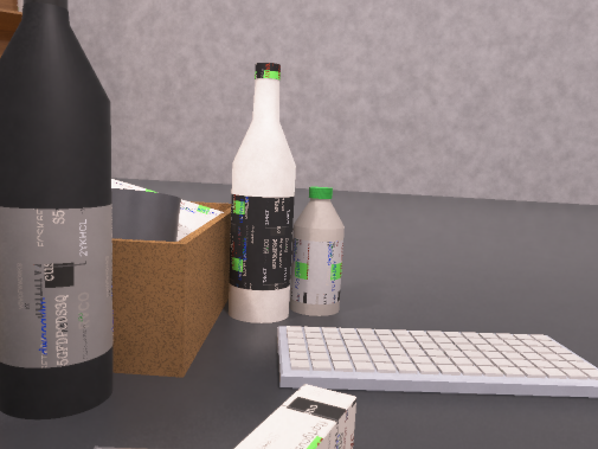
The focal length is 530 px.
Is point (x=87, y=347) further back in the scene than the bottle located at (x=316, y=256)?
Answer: No.
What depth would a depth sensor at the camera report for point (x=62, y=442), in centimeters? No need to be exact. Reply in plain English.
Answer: Estimated at 35 cm.
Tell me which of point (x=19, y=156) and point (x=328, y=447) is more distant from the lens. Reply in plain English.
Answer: I think point (x=19, y=156).
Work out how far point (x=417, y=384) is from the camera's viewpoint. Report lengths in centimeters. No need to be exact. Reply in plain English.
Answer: I'd say 46 cm.
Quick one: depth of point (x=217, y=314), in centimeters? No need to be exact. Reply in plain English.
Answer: Close to 63 cm.
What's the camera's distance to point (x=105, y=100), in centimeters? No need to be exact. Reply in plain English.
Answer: Around 39 cm.
